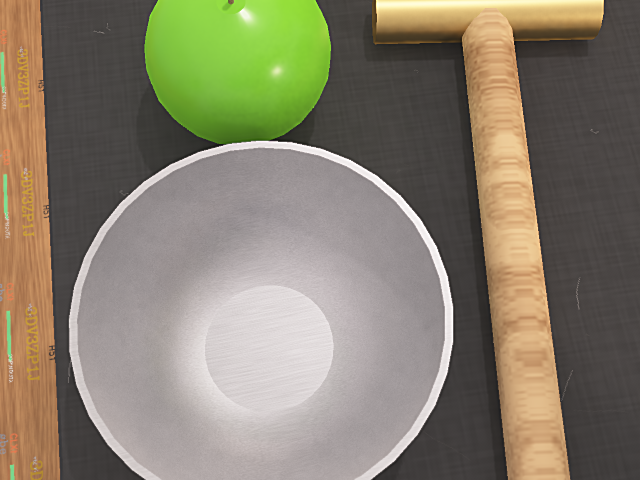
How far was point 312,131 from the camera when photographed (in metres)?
0.41

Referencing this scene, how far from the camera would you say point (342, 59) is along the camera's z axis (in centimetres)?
42.3

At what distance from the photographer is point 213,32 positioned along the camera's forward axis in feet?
1.12

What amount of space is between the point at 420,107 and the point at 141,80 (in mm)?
140

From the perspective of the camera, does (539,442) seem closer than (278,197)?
Yes

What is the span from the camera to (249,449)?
347 millimetres

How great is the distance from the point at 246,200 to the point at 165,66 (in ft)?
0.22

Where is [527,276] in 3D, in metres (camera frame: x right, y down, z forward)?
(0.089, 0.016, 0.359)

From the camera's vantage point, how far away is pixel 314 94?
36.8 centimetres

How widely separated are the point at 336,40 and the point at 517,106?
100mm

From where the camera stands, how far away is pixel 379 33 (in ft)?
1.34

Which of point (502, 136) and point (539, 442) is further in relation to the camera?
point (502, 136)

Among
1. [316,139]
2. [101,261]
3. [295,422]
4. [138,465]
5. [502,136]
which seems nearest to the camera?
[138,465]

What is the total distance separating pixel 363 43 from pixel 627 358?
19.8 cm

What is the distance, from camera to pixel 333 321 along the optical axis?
37.3cm

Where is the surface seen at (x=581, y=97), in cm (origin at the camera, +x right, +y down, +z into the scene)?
(13.0, -7.1, 41.7)

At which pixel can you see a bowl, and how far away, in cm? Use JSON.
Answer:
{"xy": [261, 319], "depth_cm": 37.3}

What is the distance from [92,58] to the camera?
422 mm
